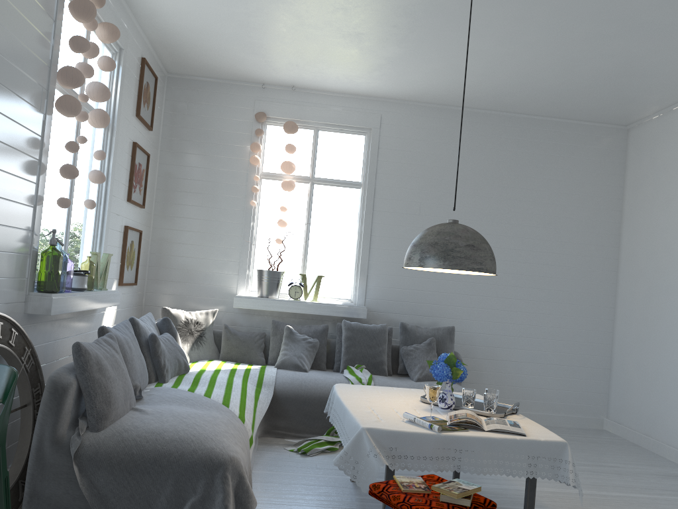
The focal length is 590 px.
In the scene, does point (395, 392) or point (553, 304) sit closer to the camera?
point (395, 392)

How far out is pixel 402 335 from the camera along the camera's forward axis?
6.46 m

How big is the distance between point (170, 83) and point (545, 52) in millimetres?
4074

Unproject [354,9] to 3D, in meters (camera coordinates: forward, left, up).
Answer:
(4.77, -0.13, 2.08)

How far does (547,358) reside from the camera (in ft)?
23.1

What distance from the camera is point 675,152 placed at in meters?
6.24

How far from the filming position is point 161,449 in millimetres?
3206

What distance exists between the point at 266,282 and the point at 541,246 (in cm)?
332

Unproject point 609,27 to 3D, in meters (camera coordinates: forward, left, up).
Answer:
(4.69, -2.16, 1.90)

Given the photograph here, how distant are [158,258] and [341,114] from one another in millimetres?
2699

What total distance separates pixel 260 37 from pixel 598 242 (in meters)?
4.60

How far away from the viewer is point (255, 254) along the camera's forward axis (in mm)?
6844

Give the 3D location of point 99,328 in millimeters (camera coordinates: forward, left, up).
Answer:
(3970, 1619, -427)

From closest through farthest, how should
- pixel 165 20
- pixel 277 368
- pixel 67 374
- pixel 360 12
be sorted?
pixel 67 374, pixel 360 12, pixel 165 20, pixel 277 368

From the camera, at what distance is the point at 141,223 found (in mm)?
6253

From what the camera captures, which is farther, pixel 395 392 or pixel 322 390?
pixel 322 390

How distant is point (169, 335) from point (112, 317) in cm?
84

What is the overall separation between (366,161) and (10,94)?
4271 mm

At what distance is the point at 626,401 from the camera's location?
264 inches

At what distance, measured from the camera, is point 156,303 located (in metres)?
6.66

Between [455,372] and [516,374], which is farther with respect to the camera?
[516,374]

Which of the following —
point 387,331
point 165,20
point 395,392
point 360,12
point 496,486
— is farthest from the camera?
point 387,331

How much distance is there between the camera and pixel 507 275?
276 inches
